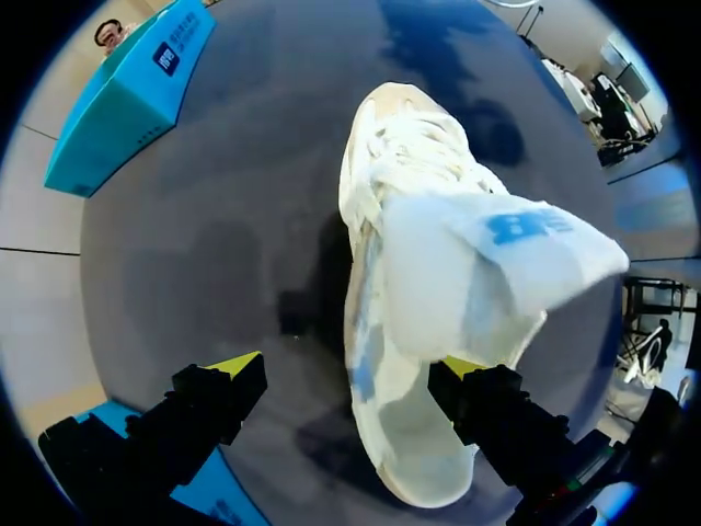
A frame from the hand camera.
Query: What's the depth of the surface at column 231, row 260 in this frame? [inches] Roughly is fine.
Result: 8 inches
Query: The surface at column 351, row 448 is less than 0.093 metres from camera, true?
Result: No
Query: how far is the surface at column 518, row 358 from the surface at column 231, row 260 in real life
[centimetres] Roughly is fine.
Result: 29 centimetres
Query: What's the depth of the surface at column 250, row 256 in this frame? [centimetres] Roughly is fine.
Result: 19 centimetres
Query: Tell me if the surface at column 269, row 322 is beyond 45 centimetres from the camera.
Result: No
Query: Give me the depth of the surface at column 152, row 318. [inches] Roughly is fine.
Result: 8 inches
